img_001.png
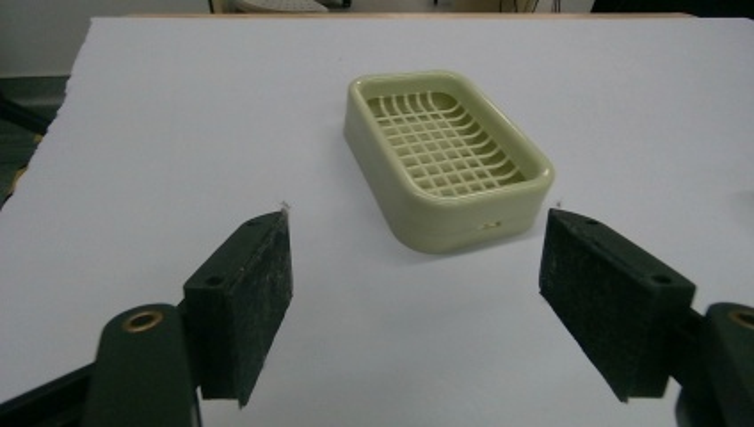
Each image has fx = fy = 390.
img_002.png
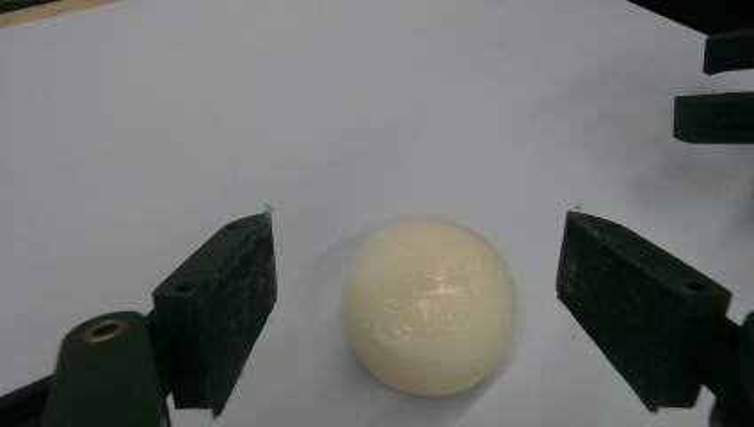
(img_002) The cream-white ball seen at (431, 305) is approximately 6.4 centimeters in width.
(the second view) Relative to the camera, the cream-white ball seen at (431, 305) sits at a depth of 13.6 centimeters.
